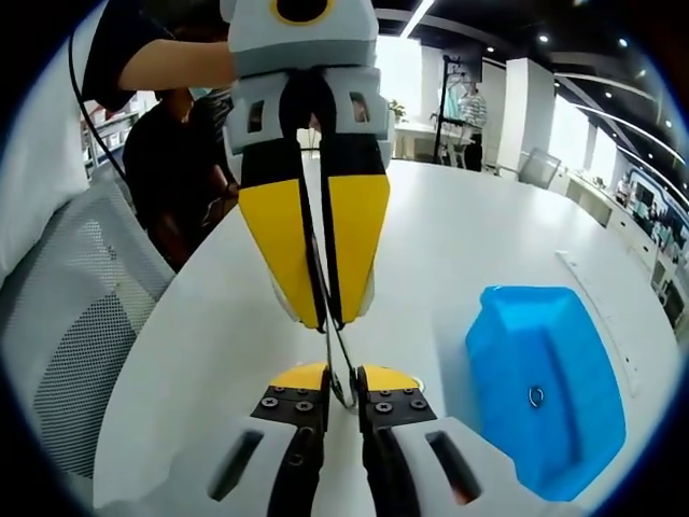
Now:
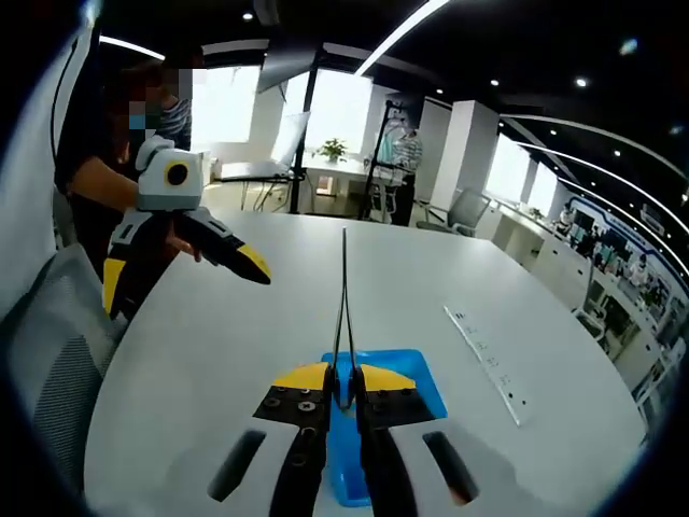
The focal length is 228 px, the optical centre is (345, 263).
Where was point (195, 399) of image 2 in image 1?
[264, 376]
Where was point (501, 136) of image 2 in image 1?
[558, 97]
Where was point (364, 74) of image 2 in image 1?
[410, 36]
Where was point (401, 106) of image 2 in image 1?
[458, 60]
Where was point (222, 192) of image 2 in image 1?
hidden
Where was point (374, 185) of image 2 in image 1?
[442, 144]
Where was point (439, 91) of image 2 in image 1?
[490, 49]
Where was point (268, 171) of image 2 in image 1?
hidden
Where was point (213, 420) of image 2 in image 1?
hidden
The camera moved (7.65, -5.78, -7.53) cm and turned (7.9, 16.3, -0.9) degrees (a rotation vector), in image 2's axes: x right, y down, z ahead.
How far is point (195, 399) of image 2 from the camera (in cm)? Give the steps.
In image 1: (264, 376)
Lens distortion: too large to triangulate
Depth: about 18.2 cm
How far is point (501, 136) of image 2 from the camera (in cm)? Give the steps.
In image 1: (558, 97)
Lens distortion: too large to triangulate
Depth: about 344.4 cm
